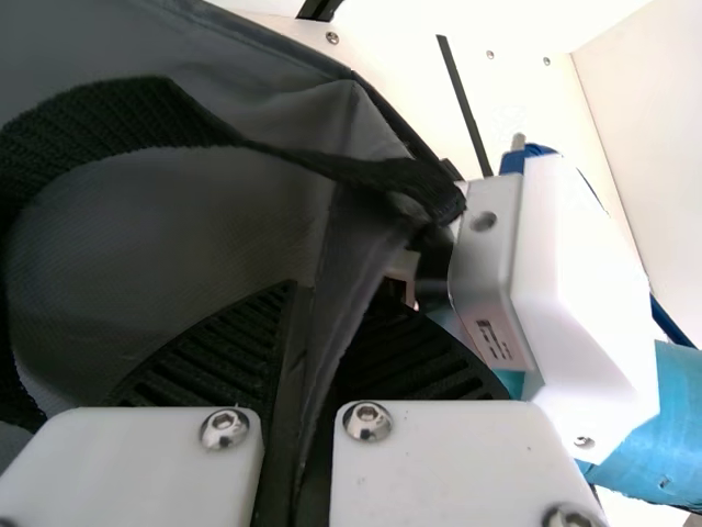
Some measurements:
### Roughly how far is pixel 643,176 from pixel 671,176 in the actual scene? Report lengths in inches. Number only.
1.4

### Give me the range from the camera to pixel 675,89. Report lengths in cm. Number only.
59.2

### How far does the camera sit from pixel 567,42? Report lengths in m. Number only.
0.660

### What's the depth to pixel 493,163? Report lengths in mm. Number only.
531

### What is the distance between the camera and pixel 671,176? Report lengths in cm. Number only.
60.7

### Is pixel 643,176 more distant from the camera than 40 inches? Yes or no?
no

